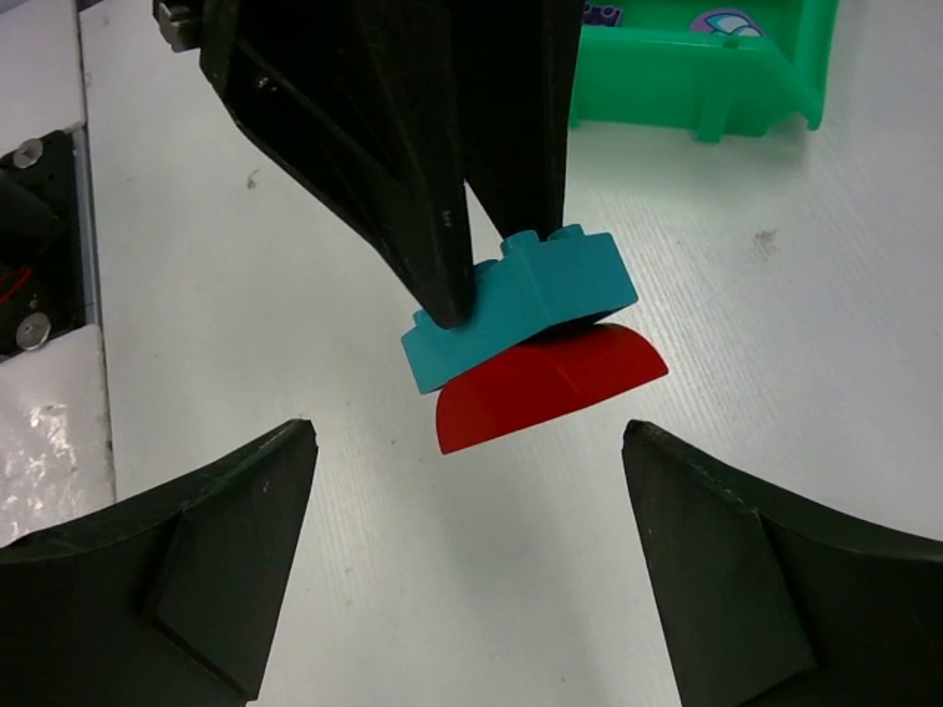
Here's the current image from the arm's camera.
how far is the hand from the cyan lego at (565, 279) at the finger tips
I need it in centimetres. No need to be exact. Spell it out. Five centimetres
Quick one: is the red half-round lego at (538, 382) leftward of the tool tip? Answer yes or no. No
